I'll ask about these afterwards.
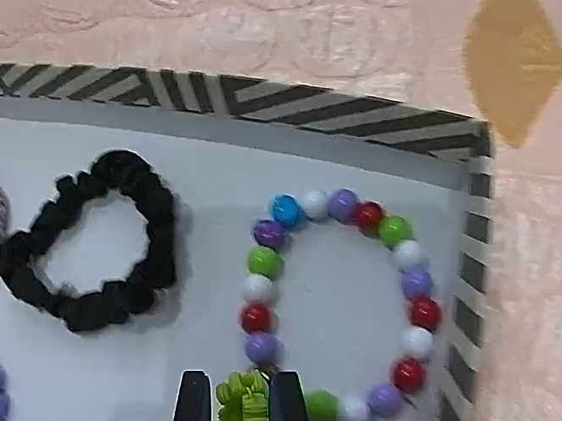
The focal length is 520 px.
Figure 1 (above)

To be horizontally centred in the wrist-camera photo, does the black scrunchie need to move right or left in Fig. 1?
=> Right
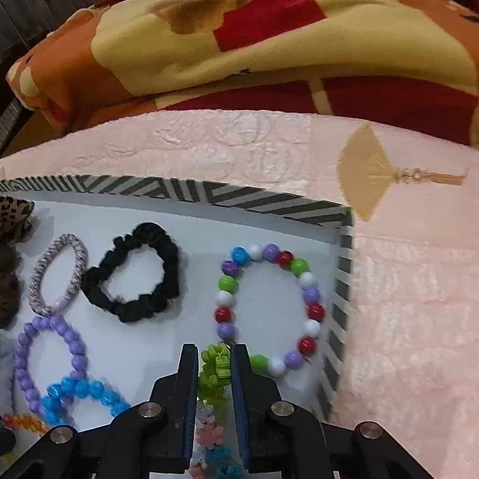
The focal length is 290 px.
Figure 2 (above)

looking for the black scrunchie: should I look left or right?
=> Left
